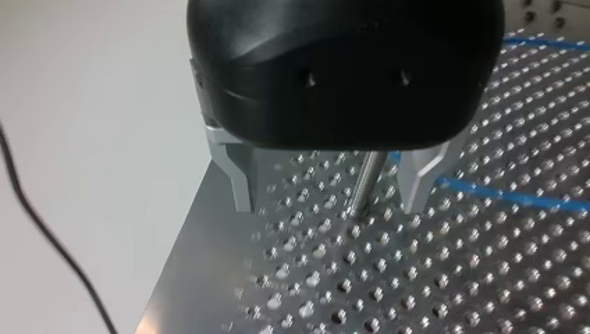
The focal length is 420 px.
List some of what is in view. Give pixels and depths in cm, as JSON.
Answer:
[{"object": "upright post", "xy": [366, 178], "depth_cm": 26.0}]

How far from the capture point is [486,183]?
319 millimetres

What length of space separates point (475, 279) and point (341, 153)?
127 millimetres

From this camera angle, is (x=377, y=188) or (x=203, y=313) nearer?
(x=203, y=313)

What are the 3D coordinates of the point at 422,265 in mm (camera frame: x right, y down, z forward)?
(80, 56, 278)

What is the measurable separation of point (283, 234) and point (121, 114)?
164 mm

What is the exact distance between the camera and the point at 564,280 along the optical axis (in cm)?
28.0

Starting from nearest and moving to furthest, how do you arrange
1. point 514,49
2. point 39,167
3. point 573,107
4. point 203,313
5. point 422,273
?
point 203,313 < point 422,273 < point 39,167 < point 573,107 < point 514,49

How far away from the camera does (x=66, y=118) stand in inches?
12.90

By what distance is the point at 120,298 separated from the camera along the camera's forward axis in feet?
0.845

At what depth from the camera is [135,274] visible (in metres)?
0.265

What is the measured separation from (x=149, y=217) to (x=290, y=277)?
0.340 feet

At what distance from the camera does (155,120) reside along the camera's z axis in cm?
33.2

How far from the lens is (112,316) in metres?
0.253

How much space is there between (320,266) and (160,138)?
0.156 meters

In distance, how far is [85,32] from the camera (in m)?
0.383

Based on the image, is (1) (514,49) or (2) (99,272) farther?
(1) (514,49)

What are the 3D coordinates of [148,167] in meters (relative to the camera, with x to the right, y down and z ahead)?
(-0.110, -0.009, 0.308)
